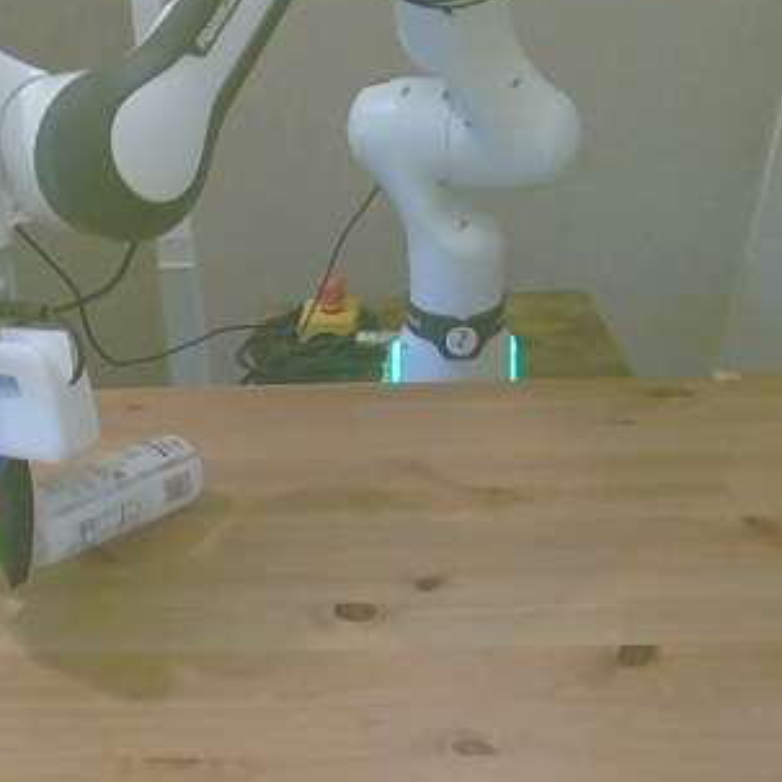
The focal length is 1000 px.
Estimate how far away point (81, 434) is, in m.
0.617
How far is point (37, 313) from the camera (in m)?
0.595
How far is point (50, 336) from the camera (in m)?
0.598
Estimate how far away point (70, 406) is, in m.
0.608
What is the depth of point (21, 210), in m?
0.638
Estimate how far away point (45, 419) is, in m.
0.602
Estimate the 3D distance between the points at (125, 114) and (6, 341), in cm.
15.1
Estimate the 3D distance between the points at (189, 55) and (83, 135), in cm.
8.5
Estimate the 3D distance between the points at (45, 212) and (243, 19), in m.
0.169
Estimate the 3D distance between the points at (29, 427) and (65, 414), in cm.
2.6
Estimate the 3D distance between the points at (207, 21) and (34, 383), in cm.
23.6
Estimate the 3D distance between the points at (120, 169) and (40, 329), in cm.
10.9
